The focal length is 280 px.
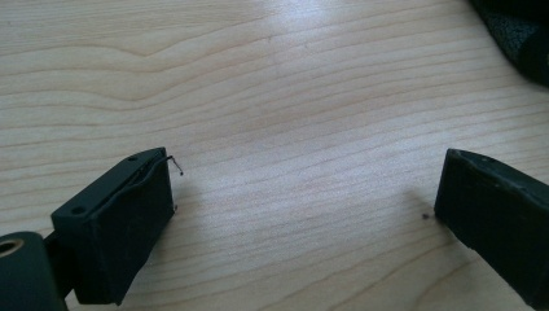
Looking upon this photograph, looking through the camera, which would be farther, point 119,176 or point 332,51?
point 332,51

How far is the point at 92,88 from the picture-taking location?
0.120 meters

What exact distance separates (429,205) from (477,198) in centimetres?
2.8

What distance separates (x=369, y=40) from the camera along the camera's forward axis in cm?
13.1

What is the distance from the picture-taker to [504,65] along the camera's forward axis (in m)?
0.124

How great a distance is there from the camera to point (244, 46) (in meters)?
0.130

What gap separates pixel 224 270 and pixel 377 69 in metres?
0.103

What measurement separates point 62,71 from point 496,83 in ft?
0.624

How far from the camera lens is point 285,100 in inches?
4.62

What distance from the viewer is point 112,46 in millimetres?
130

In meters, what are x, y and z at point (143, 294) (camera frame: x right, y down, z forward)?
(-0.042, 0.044, 0.088)

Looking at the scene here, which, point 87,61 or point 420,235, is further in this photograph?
point 87,61

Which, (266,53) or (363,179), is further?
(266,53)

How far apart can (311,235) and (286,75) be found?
0.068 metres

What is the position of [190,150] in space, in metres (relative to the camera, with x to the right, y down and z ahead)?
(-0.032, -0.002, 0.108)

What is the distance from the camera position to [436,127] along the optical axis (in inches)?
4.38

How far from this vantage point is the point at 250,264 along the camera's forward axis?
9.1 cm

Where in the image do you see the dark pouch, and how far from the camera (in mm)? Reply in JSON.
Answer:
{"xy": [517, 33], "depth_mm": 124}
